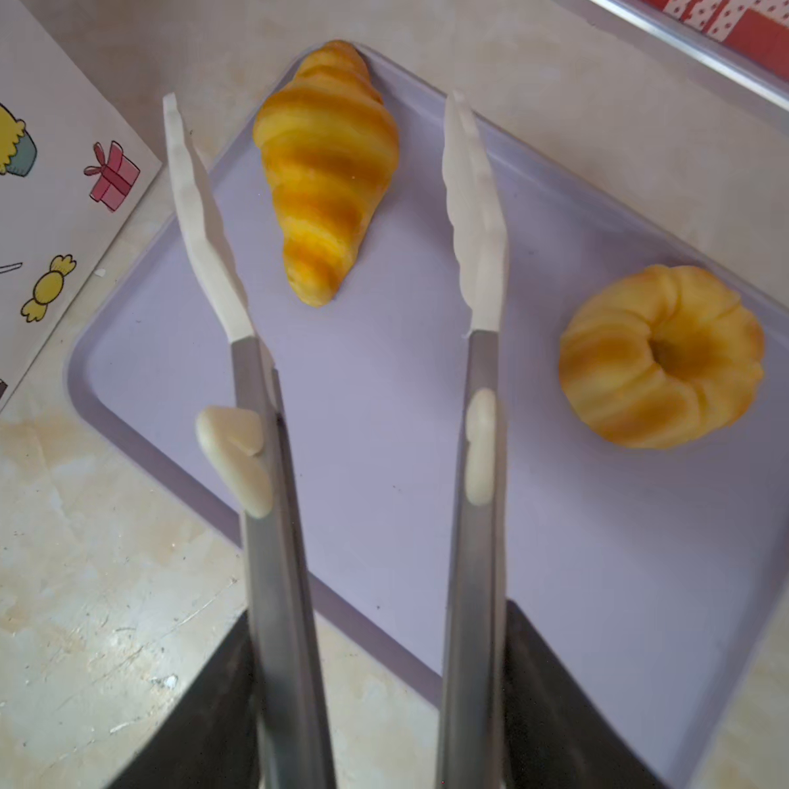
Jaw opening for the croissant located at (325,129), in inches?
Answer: That'd be about 3.0 inches.
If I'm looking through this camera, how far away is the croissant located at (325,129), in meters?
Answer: Depth: 0.242 meters.
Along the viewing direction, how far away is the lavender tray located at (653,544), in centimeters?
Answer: Roughly 23.9 centimeters from the viewpoint.
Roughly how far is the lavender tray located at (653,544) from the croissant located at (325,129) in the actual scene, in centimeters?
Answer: Looks like 27.5 centimeters.
